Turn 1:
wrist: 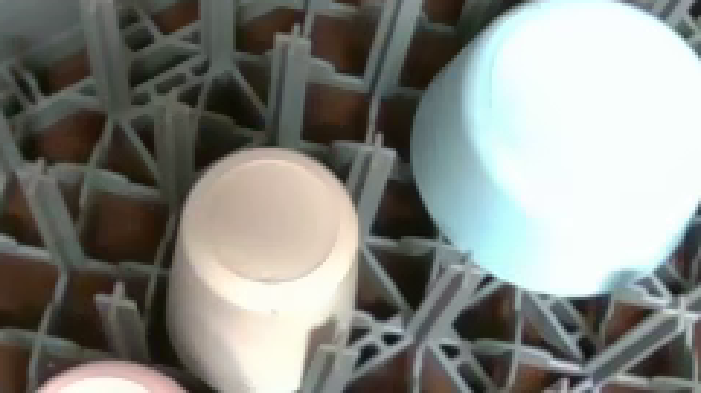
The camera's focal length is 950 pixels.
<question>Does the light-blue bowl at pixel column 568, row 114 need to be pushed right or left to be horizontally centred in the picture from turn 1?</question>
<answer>Left.</answer>
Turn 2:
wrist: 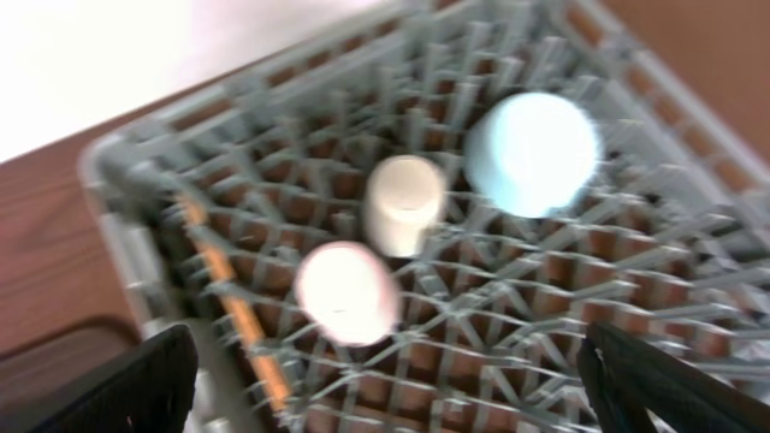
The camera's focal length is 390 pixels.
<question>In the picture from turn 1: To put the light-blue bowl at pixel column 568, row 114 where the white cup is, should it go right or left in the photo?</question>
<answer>Left.</answer>
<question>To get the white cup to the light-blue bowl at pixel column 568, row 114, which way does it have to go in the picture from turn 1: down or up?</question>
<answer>Up.</answer>
